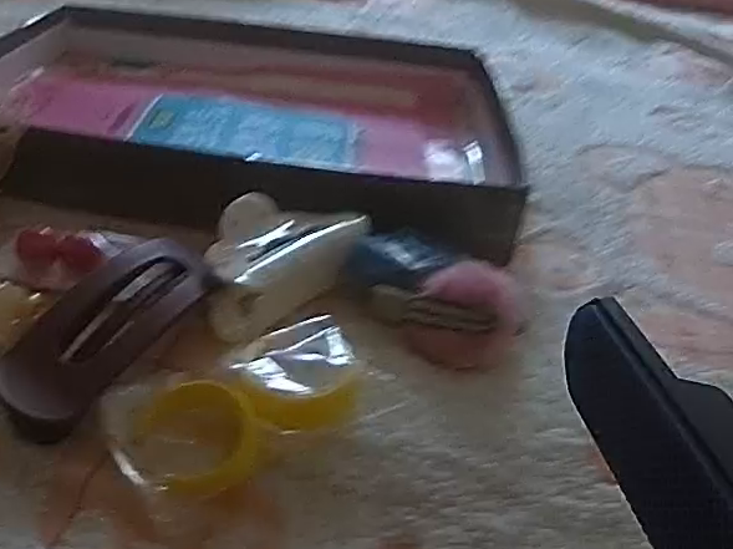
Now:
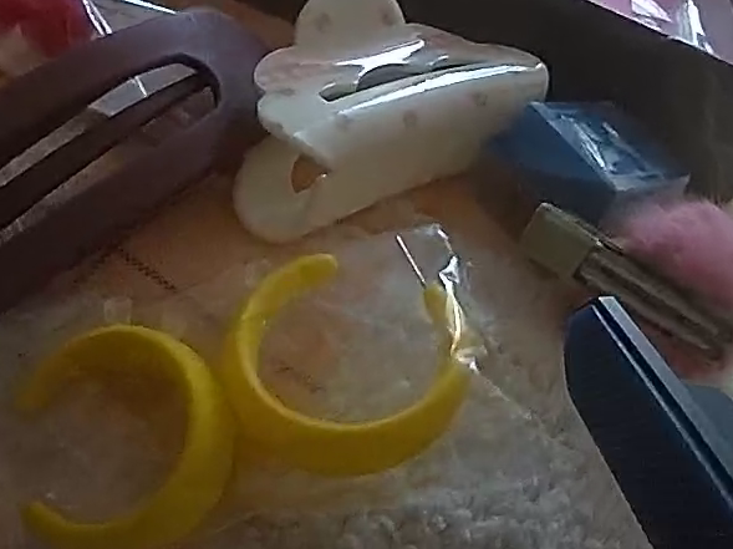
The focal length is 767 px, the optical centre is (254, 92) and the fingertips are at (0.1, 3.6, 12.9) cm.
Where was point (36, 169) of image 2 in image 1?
[101, 328]
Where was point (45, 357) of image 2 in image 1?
[149, 406]
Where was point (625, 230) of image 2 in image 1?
[423, 288]
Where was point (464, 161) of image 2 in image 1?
[331, 278]
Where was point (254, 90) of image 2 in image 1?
[207, 267]
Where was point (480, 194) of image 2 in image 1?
[343, 294]
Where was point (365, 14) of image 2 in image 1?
[255, 213]
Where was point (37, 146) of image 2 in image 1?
[96, 318]
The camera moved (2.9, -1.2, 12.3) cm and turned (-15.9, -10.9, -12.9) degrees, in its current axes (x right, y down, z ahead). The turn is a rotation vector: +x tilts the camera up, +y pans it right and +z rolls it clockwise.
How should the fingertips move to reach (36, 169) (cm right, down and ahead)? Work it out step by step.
Same point in image 1: (101, 328)
Lens distortion: small
With the camera's turn undone = (101, 328) rotated by (15.9, 10.9, 12.9) degrees = (229, 85)
Parallax in x = 229 − 36 = 193 px
Pixels from centre = 229 − 254 = -25 px
Depth = (focal length × move right − pixels from centre × move ahead) / parallax = (767 × 2.9 − (-25) × 12.3) / 193 = (2224.3 − (-307.5)) / 193 = 2531.8 / 193 = 13.1 cm
Right of the camera = (x − centre x) × depth / focal length = (36 − 254) × 13.1 / 767 = -3.7 cm
Down from the camera = (y − centre y) × depth / focal length = (169 − 92) × 13.1 / 767 = 1.3 cm
From the fingertips = (right, down, depth) − fingertips = (-3.7, 1.3, 13.1) − (0.1, 3.6, 12.9) = (-3.8, -2.3, 0.2) cm
Between the fingers? no
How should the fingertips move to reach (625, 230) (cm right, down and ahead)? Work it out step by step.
Same point in image 1: (423, 288)
Lens distortion: large, but it mostly cancels out here
With the camera's turn undone = (423, 288) rotated by (15.9, 10.9, 12.9) degrees = (548, 127)
Parallax in y = 127 − 230 = -103 px
Pixels from centre = 127 − 92 = 35 px
Depth = (focal length × move down − pixels from centre × move ahead) / parallax = (767 × (-1.2) − 35 × 12.3) / (-103) = (-920.4 − 430.5) / (-103) = -1350.9 / (-103) = 13.1 cm
Right of the camera ≈ 7.0 cm
Down from the camera ≈ 2.6 cm
From the fingertips = (right, down, depth) − fingertips = (7.0, 2.6, 13.1) − (0.1, 3.6, 12.9) = (6.9, -1.0, 0.2) cm
Between the fingers? no
